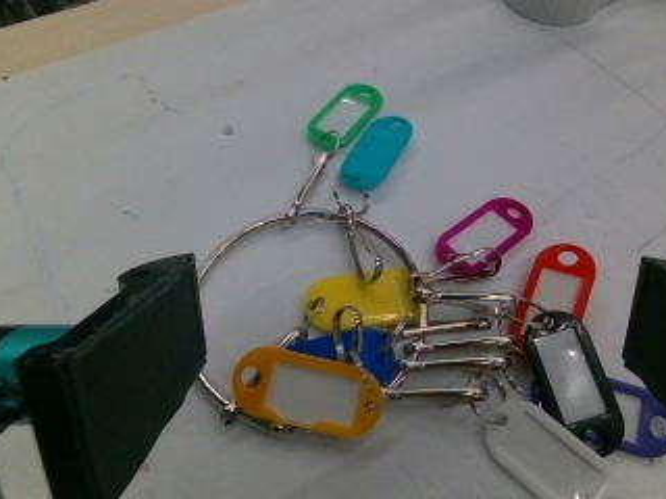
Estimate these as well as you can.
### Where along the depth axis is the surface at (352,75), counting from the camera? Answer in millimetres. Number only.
237

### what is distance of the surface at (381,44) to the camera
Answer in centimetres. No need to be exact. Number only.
25

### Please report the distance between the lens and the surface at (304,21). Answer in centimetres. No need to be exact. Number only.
26

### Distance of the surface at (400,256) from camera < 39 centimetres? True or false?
True

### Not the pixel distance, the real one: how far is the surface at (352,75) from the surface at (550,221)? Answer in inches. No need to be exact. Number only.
5

